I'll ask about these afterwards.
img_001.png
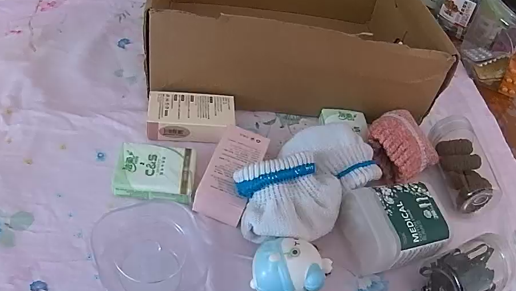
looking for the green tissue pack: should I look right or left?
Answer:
Left.
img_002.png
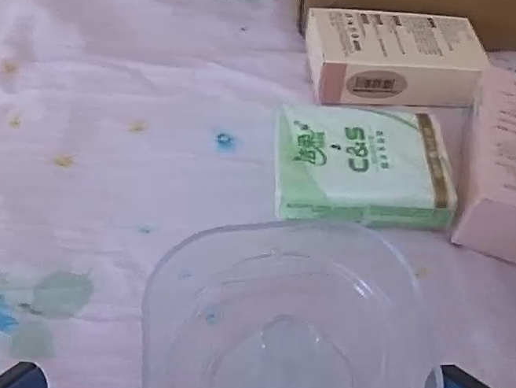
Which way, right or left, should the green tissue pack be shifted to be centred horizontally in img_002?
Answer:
Left.
